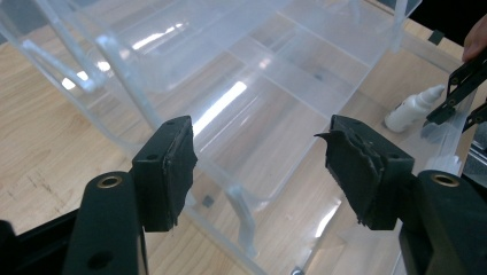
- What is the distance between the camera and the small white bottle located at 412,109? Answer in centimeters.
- around 31 cm
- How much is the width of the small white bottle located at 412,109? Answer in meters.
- around 0.03 m
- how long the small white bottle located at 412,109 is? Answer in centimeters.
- around 8 cm
